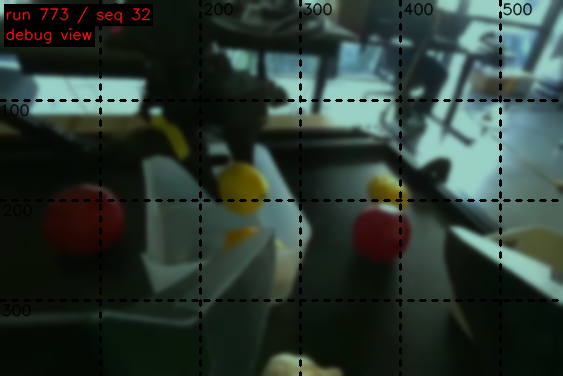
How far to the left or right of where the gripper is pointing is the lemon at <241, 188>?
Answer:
10.1 cm left
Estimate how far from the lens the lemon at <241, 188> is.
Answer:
Approximately 33.8 cm
